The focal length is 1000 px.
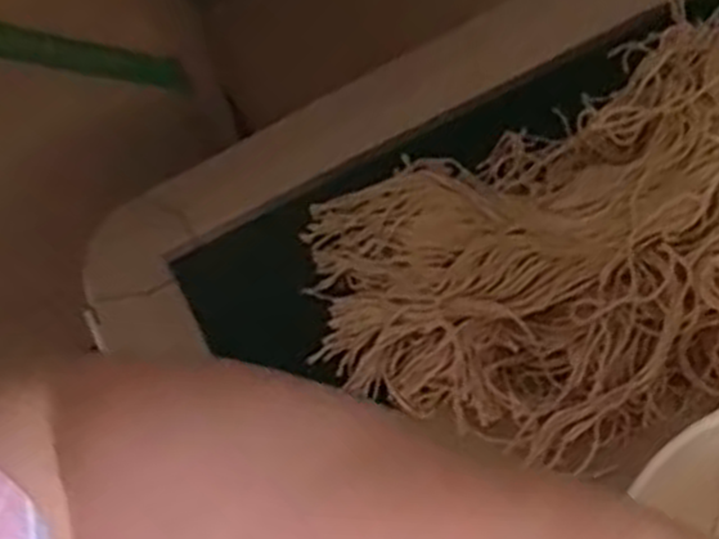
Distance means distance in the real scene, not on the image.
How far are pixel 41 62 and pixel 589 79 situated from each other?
0.315 m

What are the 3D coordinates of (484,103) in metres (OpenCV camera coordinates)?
(0.073, -0.097, 0.580)

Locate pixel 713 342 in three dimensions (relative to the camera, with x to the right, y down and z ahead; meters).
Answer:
(0.173, 0.036, 0.472)

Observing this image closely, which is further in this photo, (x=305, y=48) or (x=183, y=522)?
(x=305, y=48)

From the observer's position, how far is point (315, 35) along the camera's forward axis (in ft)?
3.275

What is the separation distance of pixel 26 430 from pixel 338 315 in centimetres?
22.5

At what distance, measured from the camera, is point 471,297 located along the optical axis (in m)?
0.488

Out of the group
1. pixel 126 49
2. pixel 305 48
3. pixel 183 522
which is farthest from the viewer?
pixel 305 48

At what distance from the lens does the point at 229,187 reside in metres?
0.576

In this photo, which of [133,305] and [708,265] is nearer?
[708,265]

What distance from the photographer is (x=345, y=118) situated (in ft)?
1.874

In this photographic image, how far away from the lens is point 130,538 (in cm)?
34.8

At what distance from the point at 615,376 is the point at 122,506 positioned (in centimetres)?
23.8

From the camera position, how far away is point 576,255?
1.579 feet

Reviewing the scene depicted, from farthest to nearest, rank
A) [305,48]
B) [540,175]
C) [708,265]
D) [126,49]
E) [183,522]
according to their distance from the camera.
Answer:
[305,48] > [126,49] > [540,175] > [708,265] > [183,522]

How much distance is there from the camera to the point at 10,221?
72.1 centimetres

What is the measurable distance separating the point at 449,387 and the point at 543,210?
3.98 inches

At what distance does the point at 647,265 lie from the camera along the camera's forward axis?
0.468 meters

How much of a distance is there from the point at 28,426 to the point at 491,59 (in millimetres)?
350

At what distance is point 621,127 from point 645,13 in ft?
0.340

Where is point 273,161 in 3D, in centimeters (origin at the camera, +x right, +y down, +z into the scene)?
(-4.7, -6.1, 57.3)

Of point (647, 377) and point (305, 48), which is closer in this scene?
point (647, 377)

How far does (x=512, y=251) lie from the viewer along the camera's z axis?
0.493 meters
